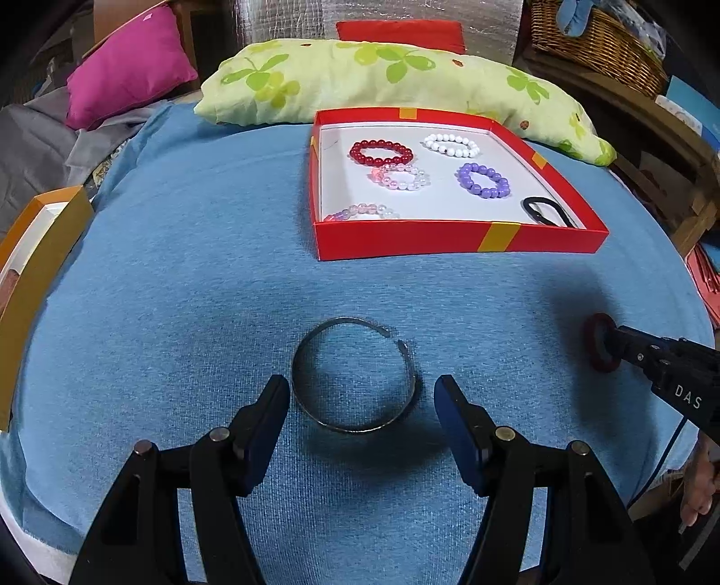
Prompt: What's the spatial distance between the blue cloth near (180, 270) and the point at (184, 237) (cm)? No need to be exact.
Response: 4 centimeters

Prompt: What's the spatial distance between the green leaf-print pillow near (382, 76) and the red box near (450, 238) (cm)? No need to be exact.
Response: 31 centimeters

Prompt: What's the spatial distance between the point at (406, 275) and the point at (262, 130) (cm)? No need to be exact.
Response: 35 centimeters

